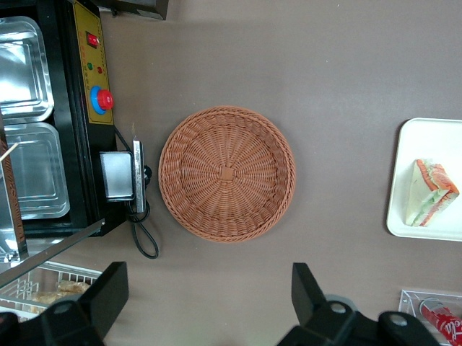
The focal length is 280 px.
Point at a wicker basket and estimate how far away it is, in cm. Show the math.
Position in the image: (227, 166)
Edge pixels: (159, 174), (294, 174)
Apparent size = 294 - 159 = 135 px
True size ≈ 28.8 cm
Distance from the camera = focal length · true size / apparent size = 280 · 28.8 / 135 = 59.7 cm
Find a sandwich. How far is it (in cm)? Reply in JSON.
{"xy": [434, 191], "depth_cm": 51.9}
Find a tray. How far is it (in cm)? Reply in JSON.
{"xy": [426, 138], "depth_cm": 59.9}
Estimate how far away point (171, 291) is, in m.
0.71
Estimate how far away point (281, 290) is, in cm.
68.3
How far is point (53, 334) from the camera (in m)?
0.09
